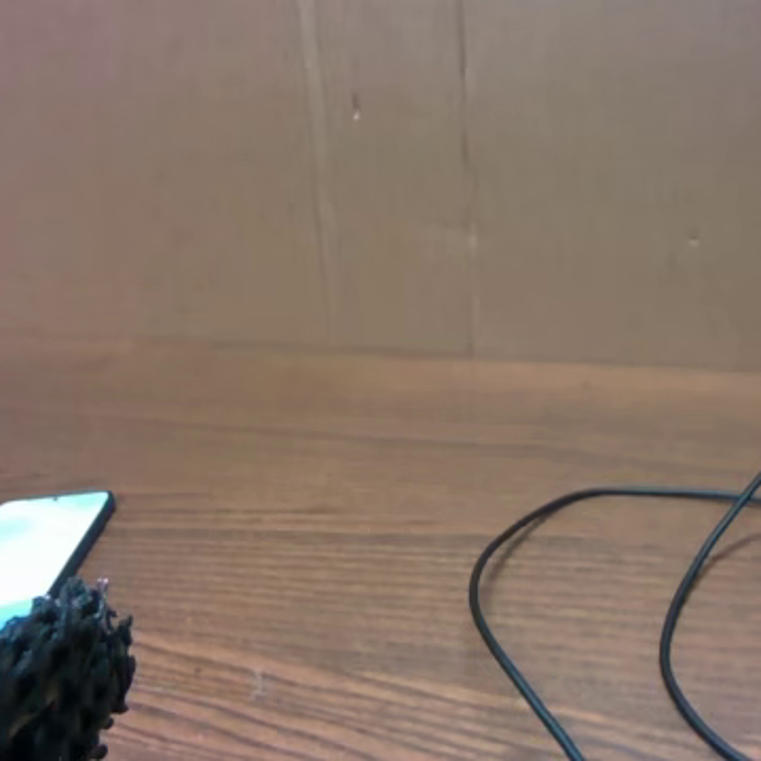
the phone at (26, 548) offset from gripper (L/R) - left by 10.5 inches
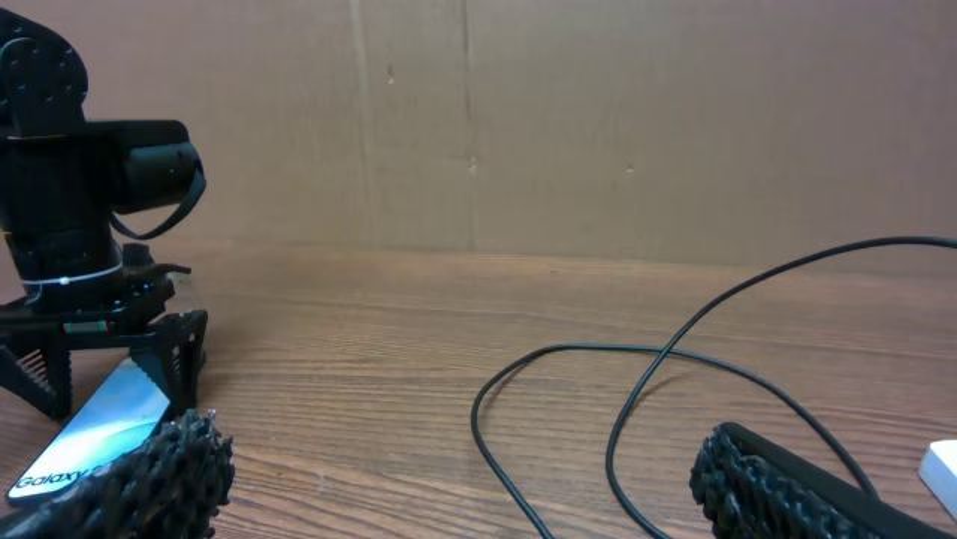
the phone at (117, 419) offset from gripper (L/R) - left by 10.9 inches
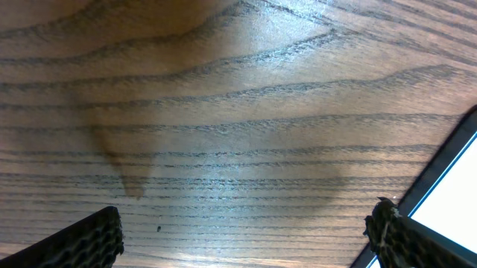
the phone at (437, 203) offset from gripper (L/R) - right by 4.1 inches
